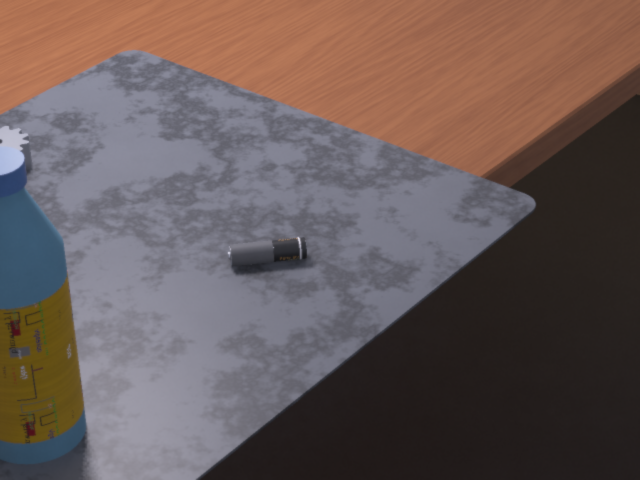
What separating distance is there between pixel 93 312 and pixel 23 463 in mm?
144

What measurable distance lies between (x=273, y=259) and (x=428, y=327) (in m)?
0.983

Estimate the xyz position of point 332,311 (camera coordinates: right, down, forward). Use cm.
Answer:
(0.8, 4.5, 100.5)

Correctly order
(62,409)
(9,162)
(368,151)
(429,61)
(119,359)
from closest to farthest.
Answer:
(9,162) < (62,409) < (119,359) < (368,151) < (429,61)

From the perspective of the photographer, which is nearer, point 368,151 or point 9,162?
point 9,162

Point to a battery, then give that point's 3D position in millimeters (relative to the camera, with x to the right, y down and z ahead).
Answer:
(267, 251), at (-34, 8, 1042)

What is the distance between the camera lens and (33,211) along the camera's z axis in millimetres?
828

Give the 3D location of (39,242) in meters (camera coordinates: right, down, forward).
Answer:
(-0.145, 0.001, 0.827)

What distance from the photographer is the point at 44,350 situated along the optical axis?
85.2 cm

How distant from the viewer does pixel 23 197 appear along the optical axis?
32.39 inches

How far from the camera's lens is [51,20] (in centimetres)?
136.7

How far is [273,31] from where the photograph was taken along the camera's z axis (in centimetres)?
134.2

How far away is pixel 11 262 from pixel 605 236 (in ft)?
4.794

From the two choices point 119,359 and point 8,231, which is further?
point 119,359

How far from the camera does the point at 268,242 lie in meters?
1.045

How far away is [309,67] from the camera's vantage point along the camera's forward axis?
4.221 ft

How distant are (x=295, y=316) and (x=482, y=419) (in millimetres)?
896

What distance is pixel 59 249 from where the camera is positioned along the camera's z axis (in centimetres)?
84.0
